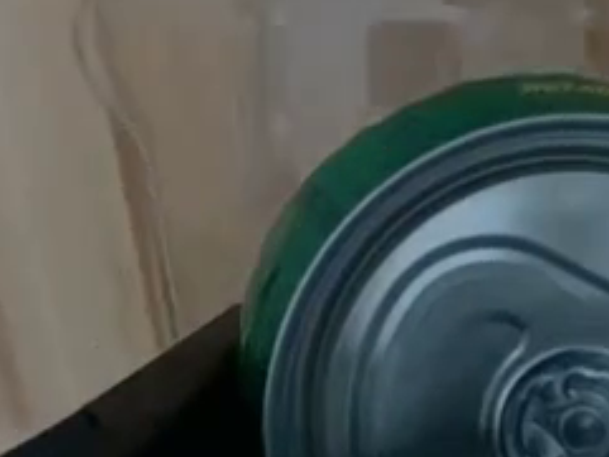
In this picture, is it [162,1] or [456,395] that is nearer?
[456,395]

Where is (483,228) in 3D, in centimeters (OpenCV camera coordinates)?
(1.7, 0.0, 7.7)

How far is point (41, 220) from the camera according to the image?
0.35 meters

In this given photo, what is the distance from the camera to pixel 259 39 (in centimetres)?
31.1

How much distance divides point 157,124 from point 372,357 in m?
0.26

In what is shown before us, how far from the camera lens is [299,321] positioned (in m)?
0.08

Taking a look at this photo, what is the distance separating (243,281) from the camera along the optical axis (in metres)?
0.34

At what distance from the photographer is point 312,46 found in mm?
308

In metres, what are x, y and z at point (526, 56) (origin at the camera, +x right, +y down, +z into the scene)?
(0.081, -0.063, 0.290)

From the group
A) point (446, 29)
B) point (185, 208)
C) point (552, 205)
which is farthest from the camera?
point (185, 208)

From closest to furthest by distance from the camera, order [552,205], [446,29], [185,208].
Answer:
[552,205] → [446,29] → [185,208]

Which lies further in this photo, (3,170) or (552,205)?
(3,170)

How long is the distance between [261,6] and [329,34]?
27 mm

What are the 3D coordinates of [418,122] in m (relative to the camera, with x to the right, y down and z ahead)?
(0.012, -0.011, 0.085)

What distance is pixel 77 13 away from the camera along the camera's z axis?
0.32 meters

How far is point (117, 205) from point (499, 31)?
0.17 metres

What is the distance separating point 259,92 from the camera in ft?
1.04

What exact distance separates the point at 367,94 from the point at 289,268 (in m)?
0.23

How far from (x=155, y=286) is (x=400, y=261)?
0.919 ft

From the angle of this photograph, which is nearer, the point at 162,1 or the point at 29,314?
the point at 162,1

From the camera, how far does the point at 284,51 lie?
0.31 metres

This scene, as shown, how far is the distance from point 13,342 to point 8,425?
0.04 meters

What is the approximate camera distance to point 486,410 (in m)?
0.08
